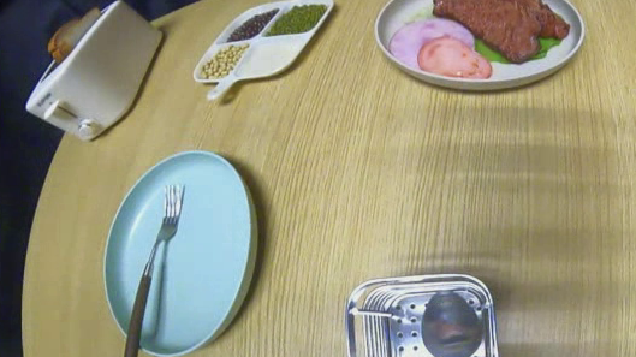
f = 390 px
**How distant is the surface at column 475, row 120 from the surface at column 308, row 273?**
201 mm.

**Is the surface at column 554, row 236 located more distant from the camera compared to the surface at column 308, row 273?**
Nope.

**Is the surface at column 319, row 346 nearer than 100 mm to the camera or not?**
Nope.

